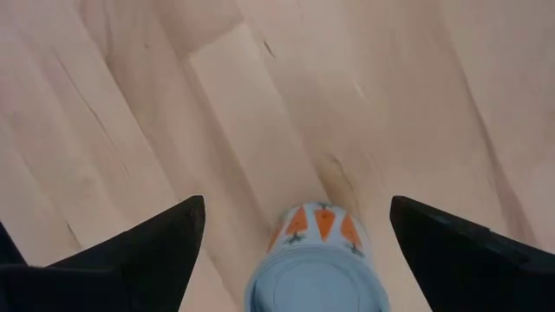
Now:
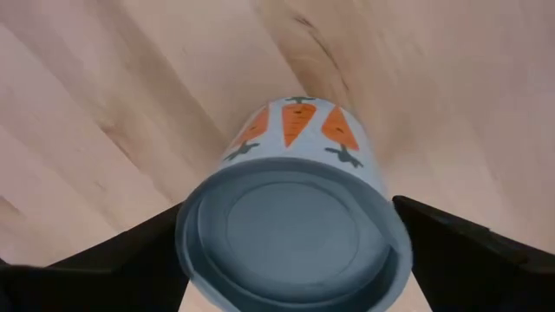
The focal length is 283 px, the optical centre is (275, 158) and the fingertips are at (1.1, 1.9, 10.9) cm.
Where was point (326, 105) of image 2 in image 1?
[341, 212]
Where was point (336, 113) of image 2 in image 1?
[348, 219]
